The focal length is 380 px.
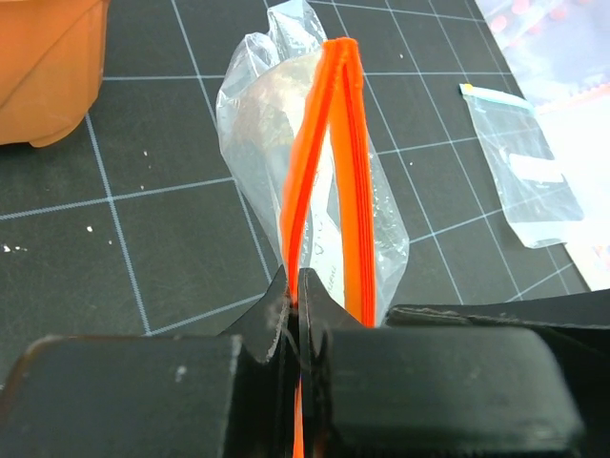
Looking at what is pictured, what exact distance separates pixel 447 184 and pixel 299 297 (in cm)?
41.3

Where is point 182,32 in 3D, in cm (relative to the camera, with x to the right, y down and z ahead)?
(-12.1, -19.4, 36.4)

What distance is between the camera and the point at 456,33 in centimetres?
60.1

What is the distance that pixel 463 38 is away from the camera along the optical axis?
60.7 cm

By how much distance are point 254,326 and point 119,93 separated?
0.306 m

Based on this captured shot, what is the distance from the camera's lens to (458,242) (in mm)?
448

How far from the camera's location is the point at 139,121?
1.038 feet

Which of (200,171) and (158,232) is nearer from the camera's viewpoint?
(158,232)

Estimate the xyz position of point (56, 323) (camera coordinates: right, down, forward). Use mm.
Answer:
(-166, 62, 247)

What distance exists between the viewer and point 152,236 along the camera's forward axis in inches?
11.53

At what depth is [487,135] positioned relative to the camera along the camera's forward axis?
547mm

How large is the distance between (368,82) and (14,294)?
16.36 inches

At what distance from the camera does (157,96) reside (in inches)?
13.02

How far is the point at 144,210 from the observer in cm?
29.6

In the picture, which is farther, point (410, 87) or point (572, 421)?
point (410, 87)

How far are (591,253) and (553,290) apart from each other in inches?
4.60

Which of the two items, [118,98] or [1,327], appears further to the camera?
[118,98]

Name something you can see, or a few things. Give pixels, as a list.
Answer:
- zip-top bag [253,124]
